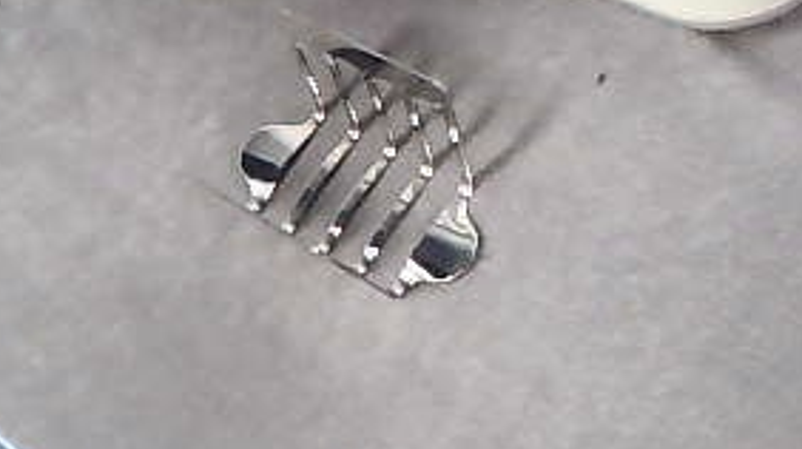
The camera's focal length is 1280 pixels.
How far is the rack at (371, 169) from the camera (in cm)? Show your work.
Physical span ≈ 8.7 cm
Opposite edges: (328, 260), (429, 75)
Apparent span = √((429 - 328)² + (260 - 75)²) = 211 px
Distance from the camera = focal length · physical span / apparent span = 1280 · 8.7 / 211 = 52.8 cm
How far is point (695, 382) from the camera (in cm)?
43.6
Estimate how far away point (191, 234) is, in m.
0.528
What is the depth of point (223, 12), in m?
0.567
